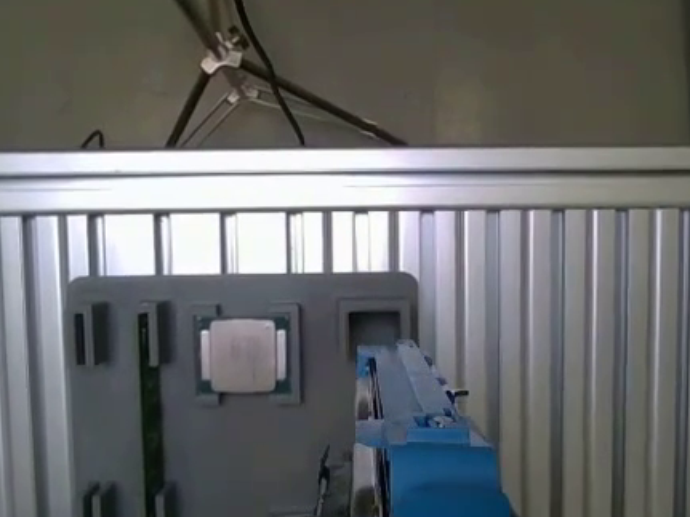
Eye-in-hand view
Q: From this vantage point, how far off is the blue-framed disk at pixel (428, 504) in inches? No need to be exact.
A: The depth is 4 inches.
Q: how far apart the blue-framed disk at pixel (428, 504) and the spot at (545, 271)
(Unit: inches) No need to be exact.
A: Close to 12 inches.
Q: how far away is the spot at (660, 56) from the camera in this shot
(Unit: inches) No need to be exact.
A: Roughly 46 inches from the viewpoint.
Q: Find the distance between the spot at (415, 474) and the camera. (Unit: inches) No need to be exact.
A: Looks like 4 inches.
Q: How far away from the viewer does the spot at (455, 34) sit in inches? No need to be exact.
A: 46 inches from the camera.
